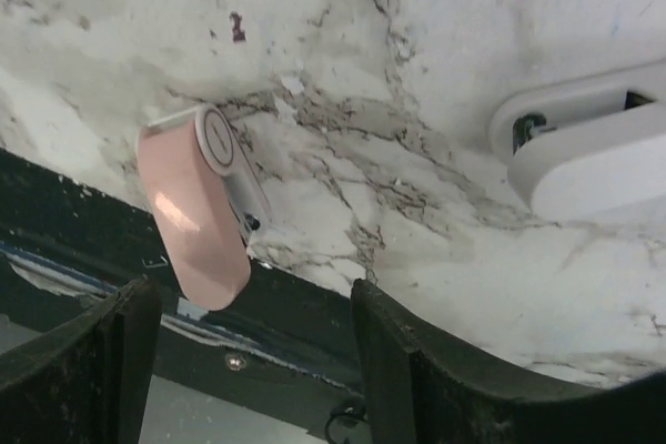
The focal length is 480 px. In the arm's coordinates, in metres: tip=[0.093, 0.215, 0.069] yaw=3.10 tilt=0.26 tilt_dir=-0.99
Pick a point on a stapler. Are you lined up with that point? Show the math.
Stapler: at (618, 138)
Where the gripper would land: (280, 184)
Gap right in the image ≈ 0.097 m
Gap up in the image ≈ 0.045 m
Image right, in the arm's axes = (cos(yaw), sin(yaw)) = (cos(3.10), sin(3.10)) = (-0.999, 0.042)
Image up, in the arm's axes = (-sin(yaw), cos(yaw)) = (-0.042, -0.999)
Move = gap right · image right + gap up · image up = 0.097 · (-0.999, 0.042) + 0.045 · (-0.042, -0.999) = (-0.099, -0.041) m
Goal = tip + move = (0.093, 0.215) + (-0.099, -0.041) = (-0.006, 0.174) m
Distance to move = √((-0.099)² + (-0.041)²) = 0.107 m
Lined up (within 0.02 m)? 0.107 ≥ 0.02, so no
